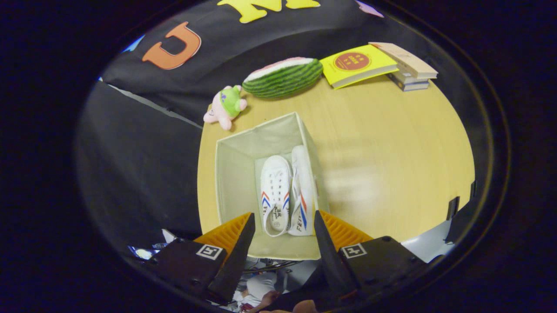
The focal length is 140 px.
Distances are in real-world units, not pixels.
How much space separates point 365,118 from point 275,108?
23.5 cm

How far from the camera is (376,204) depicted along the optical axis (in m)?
0.189

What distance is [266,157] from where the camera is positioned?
0.997 ft

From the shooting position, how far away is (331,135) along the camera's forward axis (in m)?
0.267

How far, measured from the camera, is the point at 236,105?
1.191ft

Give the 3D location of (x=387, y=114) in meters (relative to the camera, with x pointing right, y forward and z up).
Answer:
(0.231, 0.228, 0.110)

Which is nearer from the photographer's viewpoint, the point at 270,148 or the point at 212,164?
the point at 270,148

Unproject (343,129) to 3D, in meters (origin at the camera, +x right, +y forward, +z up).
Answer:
(0.124, 0.261, 0.067)

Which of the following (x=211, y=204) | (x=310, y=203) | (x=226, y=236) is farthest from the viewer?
(x=211, y=204)

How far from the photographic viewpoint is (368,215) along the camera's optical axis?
18.8cm

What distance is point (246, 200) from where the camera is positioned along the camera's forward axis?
0.825 ft

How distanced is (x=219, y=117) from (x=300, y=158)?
11.53 inches

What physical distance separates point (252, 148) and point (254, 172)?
0.069 m

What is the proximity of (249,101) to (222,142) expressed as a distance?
0.918 ft

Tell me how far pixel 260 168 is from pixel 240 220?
7.27 inches

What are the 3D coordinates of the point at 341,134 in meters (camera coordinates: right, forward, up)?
(0.118, 0.260, 0.054)

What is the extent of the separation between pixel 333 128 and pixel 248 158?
0.194 m

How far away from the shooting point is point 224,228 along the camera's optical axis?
103 mm

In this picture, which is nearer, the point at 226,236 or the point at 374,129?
the point at 226,236

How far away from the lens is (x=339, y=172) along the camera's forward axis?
0.783 ft

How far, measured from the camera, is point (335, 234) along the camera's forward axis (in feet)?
0.302

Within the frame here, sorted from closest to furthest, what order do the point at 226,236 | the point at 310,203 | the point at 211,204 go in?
the point at 226,236
the point at 310,203
the point at 211,204
